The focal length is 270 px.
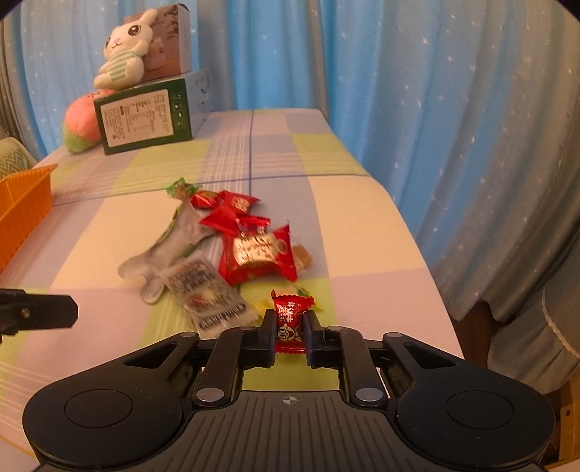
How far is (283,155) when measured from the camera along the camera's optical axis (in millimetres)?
410

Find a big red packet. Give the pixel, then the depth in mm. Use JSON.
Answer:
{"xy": [259, 256], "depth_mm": 210}

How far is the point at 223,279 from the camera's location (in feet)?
0.677

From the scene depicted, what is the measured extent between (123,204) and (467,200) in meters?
0.979

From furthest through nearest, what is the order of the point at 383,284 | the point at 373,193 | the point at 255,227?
1. the point at 373,193
2. the point at 255,227
3. the point at 383,284

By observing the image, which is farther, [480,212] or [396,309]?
[480,212]

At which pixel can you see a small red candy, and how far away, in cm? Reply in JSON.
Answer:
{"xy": [290, 318], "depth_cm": 13.9}

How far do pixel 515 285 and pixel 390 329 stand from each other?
115.1 centimetres

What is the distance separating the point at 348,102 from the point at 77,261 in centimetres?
74.2

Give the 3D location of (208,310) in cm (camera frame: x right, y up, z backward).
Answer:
(-5.7, -4.1, -18.1)

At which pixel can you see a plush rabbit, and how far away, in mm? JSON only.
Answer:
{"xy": [123, 55], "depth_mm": 356}

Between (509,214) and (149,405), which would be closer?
(149,405)

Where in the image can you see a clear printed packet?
(208, 294)

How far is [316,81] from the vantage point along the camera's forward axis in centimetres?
60.2

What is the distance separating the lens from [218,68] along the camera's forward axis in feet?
1.947

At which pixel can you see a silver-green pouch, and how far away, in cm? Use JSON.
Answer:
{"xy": [170, 243], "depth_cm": 23.2}

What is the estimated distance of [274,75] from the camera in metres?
0.687

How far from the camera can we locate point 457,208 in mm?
827

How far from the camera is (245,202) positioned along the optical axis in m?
0.280

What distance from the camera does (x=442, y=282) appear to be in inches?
41.12

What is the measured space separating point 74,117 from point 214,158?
1.393 feet

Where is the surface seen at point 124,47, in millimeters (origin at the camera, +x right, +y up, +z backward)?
(-330, 407, -348)
